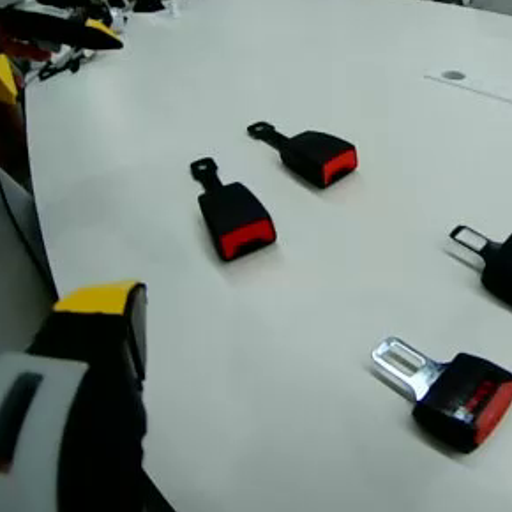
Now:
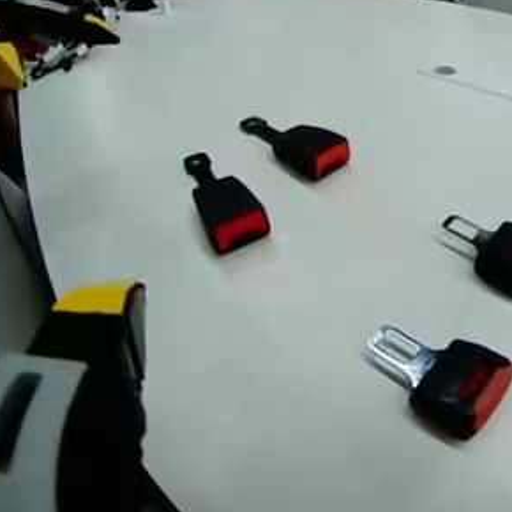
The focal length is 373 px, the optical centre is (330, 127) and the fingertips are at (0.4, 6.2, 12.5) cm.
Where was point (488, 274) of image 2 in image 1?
[494, 286]
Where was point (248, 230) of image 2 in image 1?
[253, 238]
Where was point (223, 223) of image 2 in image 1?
[229, 230]
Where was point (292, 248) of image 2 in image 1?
[298, 256]
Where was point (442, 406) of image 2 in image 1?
[445, 419]
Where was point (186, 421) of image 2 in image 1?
[188, 423]
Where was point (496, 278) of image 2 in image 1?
[503, 290]
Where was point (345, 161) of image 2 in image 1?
[352, 168]
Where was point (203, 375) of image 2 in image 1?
[210, 383]
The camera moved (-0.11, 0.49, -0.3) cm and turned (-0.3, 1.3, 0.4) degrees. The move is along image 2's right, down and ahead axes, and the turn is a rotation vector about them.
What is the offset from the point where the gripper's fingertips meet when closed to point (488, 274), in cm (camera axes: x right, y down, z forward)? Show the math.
Same point in image 1: (494, 286)
Lens distortion: too large to triangulate
Estimated depth ≈ 23.5 cm
Right of the camera ≈ 11.3 cm
Down from the camera ≈ 10.5 cm
From the fingertips = (right, down, depth) - fingertips = (11.3, 10.5, 23.5) - (0.4, 6.2, 12.5) = (10.9, 4.3, 11.0) cm
Would closing now pinch that exact spot? no
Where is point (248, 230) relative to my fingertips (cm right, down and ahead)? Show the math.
Same point in image 1: (253, 238)
Lens distortion: small
Corrected for the turn = (253, 238) rotated by (0.3, -1.3, -0.4) degrees = (245, 237)
Parallax in y = 237 - 230 = 7 px, too small to triangulate
Estimated depth ≈ 28.4 cm
Right of the camera ≈ -6.6 cm
Down from the camera ≈ 8.2 cm
From the fingertips = (right, down, depth) - fingertips = (-6.6, 8.2, 28.4) - (0.4, 6.2, 12.5) = (-7.0, 2.0, 15.9) cm
Would closing now pinch that exact spot? no
